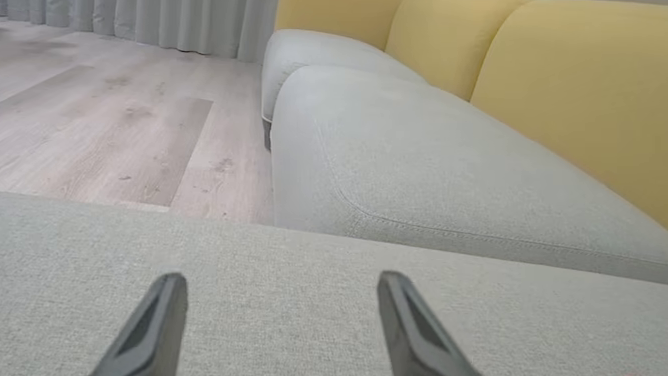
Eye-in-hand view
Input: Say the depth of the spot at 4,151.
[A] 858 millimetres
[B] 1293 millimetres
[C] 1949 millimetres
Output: [B] 1293 millimetres
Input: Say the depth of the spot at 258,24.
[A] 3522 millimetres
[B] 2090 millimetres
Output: [A] 3522 millimetres
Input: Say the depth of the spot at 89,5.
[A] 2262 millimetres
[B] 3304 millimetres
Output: [B] 3304 millimetres
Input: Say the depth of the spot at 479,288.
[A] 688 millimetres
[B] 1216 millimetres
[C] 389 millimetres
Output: [C] 389 millimetres
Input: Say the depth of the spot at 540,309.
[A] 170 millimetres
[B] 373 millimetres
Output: [B] 373 millimetres
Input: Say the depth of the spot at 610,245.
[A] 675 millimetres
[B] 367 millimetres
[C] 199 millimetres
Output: [A] 675 millimetres
